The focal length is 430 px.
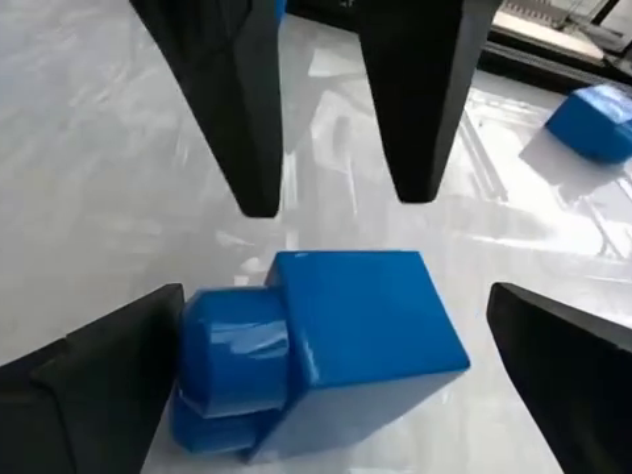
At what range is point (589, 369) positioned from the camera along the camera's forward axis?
78 millimetres

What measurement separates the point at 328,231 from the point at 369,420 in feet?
0.332

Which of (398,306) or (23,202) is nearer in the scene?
(398,306)

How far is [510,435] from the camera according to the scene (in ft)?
0.514

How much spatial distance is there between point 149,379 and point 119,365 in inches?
0.53

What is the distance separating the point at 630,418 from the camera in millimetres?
71

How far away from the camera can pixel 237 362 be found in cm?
8.0

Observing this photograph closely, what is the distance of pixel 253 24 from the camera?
7.6 centimetres

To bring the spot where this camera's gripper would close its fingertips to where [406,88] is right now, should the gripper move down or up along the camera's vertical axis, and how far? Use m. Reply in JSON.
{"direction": "up", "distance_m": 0.061}

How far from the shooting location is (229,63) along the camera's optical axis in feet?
0.246

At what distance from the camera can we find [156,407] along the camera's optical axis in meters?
0.088

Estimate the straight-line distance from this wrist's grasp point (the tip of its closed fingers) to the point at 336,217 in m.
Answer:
0.097

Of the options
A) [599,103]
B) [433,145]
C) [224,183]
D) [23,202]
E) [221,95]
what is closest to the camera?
[221,95]

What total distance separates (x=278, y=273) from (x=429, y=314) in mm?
35

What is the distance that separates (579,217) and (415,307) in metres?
0.225

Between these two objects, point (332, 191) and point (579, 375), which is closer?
point (579, 375)

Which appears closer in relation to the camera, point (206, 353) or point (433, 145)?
point (206, 353)

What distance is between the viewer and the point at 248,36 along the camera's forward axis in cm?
7.6

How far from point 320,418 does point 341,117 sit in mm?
202

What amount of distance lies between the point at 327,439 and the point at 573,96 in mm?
318

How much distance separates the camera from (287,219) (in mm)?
191

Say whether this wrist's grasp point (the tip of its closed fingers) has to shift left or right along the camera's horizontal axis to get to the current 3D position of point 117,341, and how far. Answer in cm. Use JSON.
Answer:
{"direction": "left", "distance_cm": 4.0}

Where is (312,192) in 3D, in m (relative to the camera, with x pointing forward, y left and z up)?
(0.209, 0.002, 0.021)

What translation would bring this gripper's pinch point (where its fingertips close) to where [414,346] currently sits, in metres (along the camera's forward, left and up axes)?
(-0.020, -0.015, -0.004)

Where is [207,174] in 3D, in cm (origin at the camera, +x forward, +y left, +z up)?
(19.4, 5.0, 2.9)

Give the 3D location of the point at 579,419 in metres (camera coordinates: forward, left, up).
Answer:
(0.081, -0.049, -0.034)

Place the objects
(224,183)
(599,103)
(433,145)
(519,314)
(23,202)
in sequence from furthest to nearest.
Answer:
(599,103) > (224,183) > (23,202) > (433,145) > (519,314)
